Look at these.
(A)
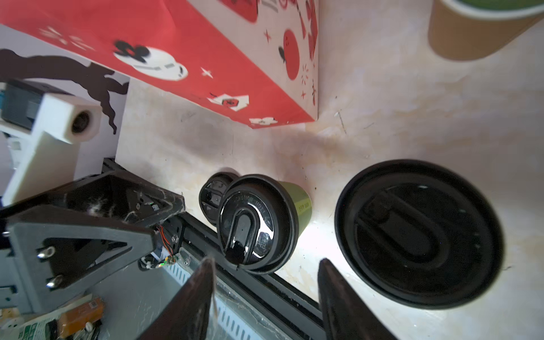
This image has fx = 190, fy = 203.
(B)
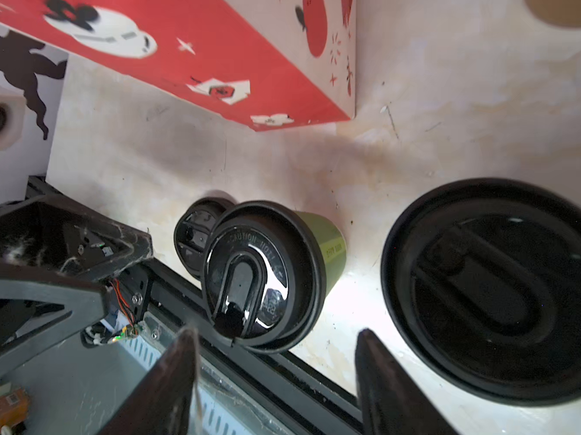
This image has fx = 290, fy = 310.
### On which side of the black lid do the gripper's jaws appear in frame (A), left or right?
Left.

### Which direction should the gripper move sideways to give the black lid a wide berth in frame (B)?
Left.

